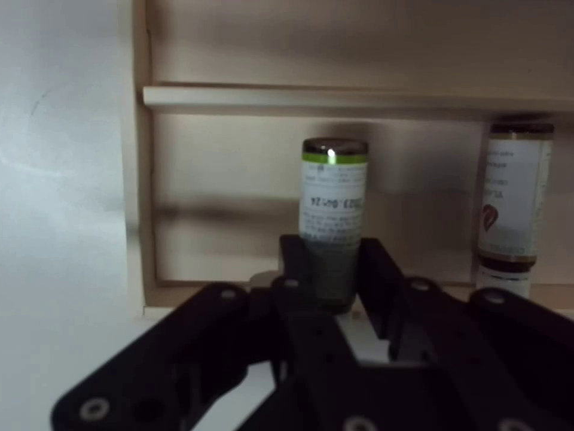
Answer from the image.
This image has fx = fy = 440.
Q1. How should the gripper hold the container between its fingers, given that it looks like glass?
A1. Gently but firmly, around its sides.

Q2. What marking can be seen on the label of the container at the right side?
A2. There is a dark reddish heart-shaped mark on its pale label.

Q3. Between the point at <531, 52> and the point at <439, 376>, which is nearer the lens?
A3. The point at <439, 376>

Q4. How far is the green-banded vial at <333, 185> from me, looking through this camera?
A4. 155 millimetres

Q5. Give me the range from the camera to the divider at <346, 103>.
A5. 186 millimetres

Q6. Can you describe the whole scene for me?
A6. A black gripper reaches in from the bottom, with its fingers around a labelled container that has a green band near its dark end. Behind it is a pale wooden frame with a horizontal strip, and more labelled containers sit at the right. A plain grey-white surface is visible on the left.

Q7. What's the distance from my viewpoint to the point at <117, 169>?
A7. 191 millimetres

